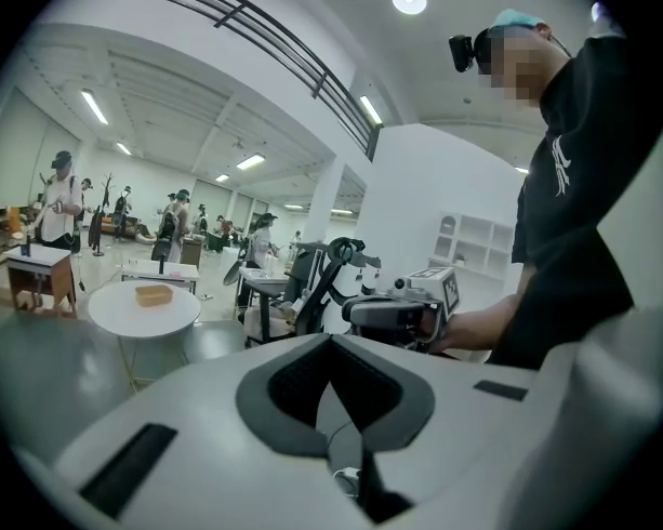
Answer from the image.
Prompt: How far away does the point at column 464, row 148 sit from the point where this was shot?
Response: It's 1.740 meters away.

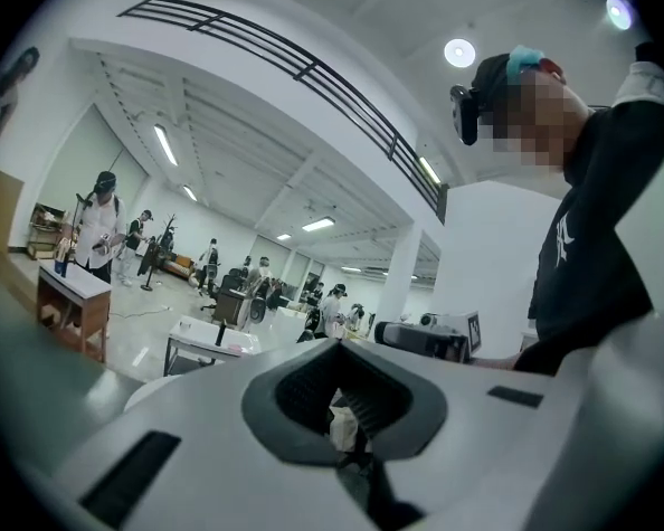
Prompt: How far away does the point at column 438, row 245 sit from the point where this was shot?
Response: It's 2.481 meters away.

